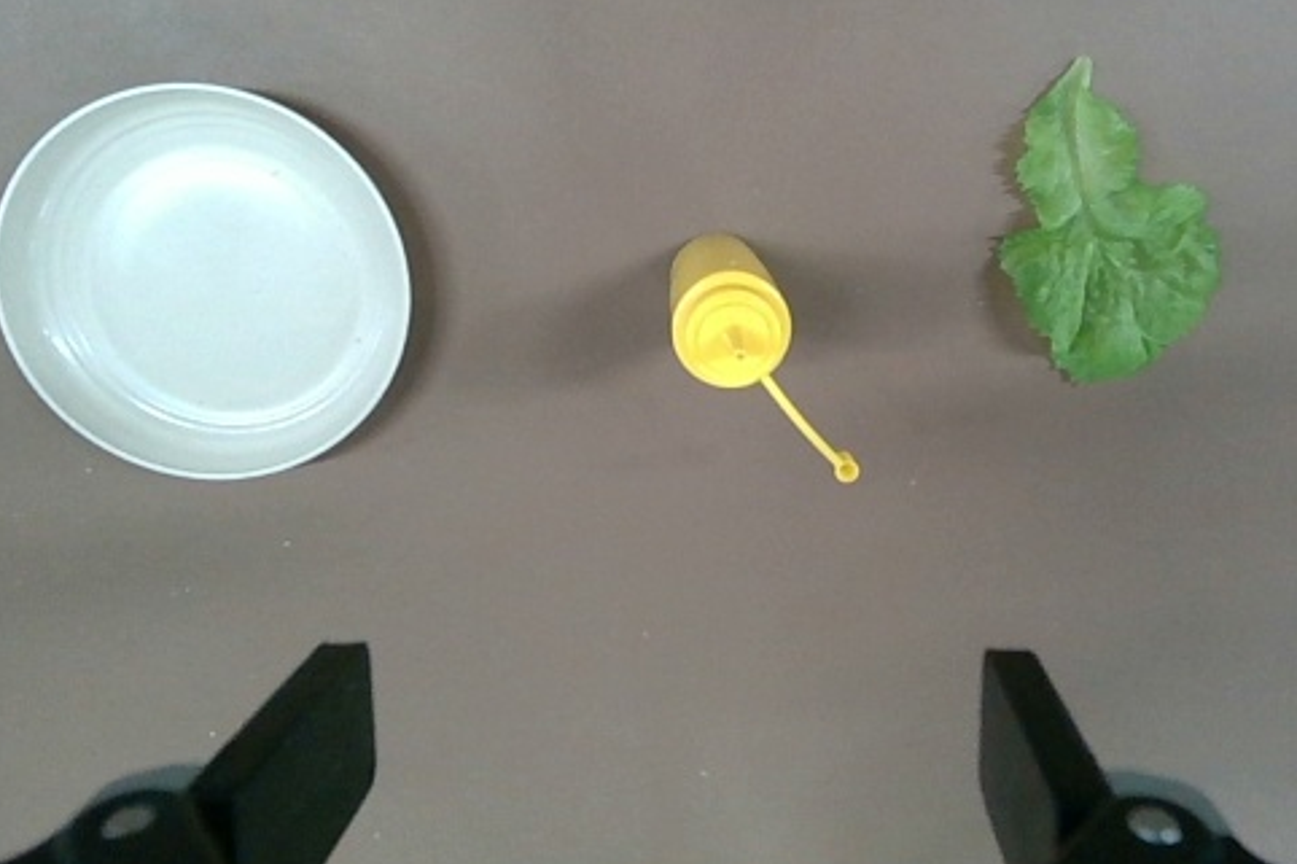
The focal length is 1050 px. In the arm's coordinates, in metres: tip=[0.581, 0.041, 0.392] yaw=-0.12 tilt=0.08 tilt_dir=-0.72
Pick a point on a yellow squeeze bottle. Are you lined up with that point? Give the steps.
Yellow squeeze bottle: at (727, 305)
Spot straight below the gripper: (678, 345)
Gap right in the image ≈ 0.020 m
Gap up in the image ≈ 0.017 m
Image right, in the arm's axes = (cos(yaw), sin(yaw)) = (cos(-0.12), sin(-0.12)) = (0.993, -0.120)
Image up, in the arm's axes = (-sin(yaw), cos(yaw)) = (0.120, 0.993)
Move = gap right × image right + gap up × image up = 0.020 × (0.993, -0.120) + 0.017 × (0.120, 0.993) = (0.022, 0.014) m
Goal = tip + move = (0.581, 0.041) + (0.022, 0.014) = (0.603, 0.055) m
Distance to move = √(0.022² + 0.014²) = 0.026 m
Lined up (within 0.02 m)? 0.026 ≥ 0.02, so no
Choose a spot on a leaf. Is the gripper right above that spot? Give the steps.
Leaf: at (1115, 275)
Spot straight below the gripper: (678, 345)
Gap right in the image ≈ 0.233 m
Gap up in the image ≈ 0.003 m
Image right, in the arm's axes = (cos(yaw), sin(yaw)) = (cos(-0.12), sin(-0.12)) = (0.993, -0.120)
Image up, in the arm's axes = (-sin(yaw), cos(yaw)) = (0.120, 0.993)
Move = gap right × image right + gap up × image up = 0.233 × (0.993, -0.120) + 0.003 × (0.120, 0.993) = (0.232, -0.025) m
Goal = tip + move = (0.581, 0.041) + (0.232, -0.025) = (0.813, 0.016) m
Distance to move = √(0.232² + (-0.025)²) = 0.233 m
Lined up (within 0.02 m)? 0.233 ≥ 0.02, so no
